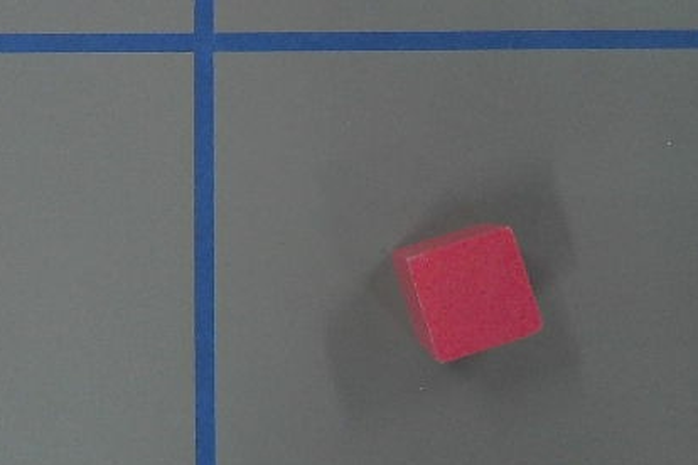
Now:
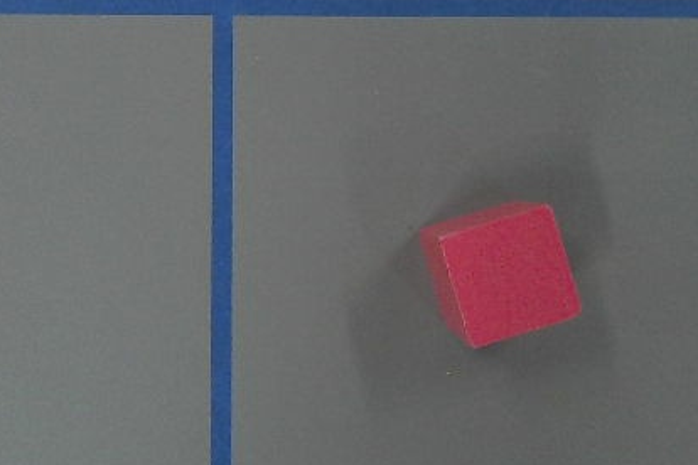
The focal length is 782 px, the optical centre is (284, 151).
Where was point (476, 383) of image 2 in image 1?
[448, 398]
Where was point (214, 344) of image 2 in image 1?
[198, 364]
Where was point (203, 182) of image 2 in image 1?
[186, 209]
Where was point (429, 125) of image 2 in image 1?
[399, 152]
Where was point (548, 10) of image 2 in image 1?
[510, 43]
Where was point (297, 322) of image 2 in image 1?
[277, 342]
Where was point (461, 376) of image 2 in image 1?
[433, 391]
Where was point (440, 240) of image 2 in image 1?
[408, 260]
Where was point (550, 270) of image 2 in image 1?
[512, 288]
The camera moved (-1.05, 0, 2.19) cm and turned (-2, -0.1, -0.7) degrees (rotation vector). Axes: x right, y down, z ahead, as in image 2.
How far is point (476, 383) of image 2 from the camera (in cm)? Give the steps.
In image 1: (448, 398)
Lens distortion: small
Corrected for the turn = (448, 398) rotated by (2, 0.1, 0.7) degrees = (445, 370)
Disparity in x = 445 − 476 = -31 px
Pixels from centre = 445 − 284 = 161 px
Depth = (focal length × move right − pixels from centre × move ahead) / disparity = (782 × (-1.05) − 161 × 2.19) / (-31) = (-821.1 − 352.59) / (-31) = -1173.69 / (-31) = 37.9 cm
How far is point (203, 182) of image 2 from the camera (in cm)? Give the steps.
In image 1: (186, 209)
Lens distortion: small
Corrected for the turn = (186, 209) rotated by (2, 0.1, 0.7) degrees = (187, 180)
Disparity in x = 187 − 203 = -16 px
Pixels from centre = 187 − 284 = -97 px
Depth = (focal length × move right − pixels from centre × move ahead) / disparity = (782 × (-1.05) − (-97) × 2.19) / (-16) = (-821.1 − (-212.43)) / (-16) = -608.67 / (-16) = 38.0 cm
